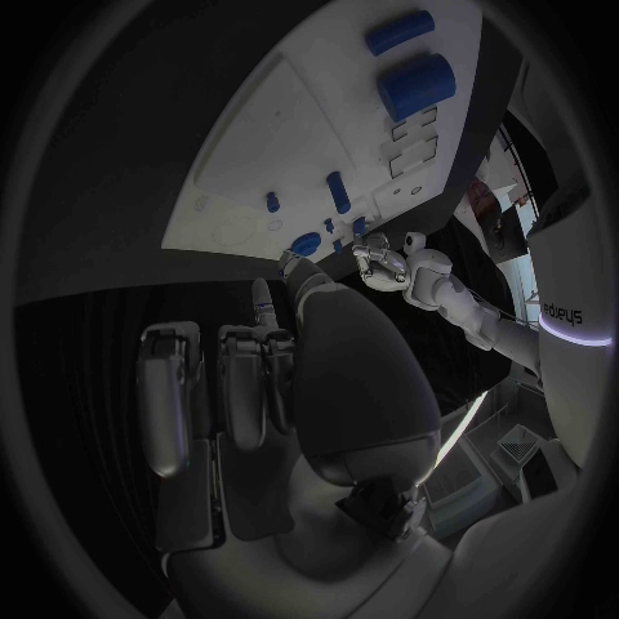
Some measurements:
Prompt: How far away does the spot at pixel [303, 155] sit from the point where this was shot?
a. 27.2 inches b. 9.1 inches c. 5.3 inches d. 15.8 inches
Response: c

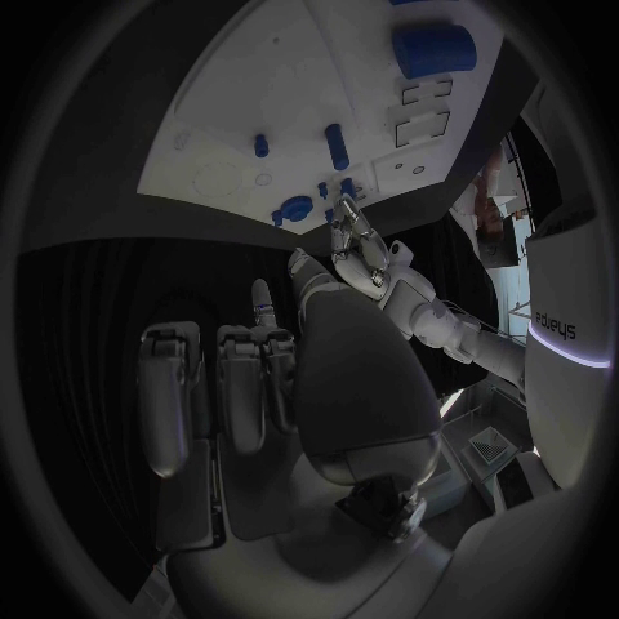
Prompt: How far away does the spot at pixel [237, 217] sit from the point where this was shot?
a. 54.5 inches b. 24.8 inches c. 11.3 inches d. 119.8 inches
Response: c

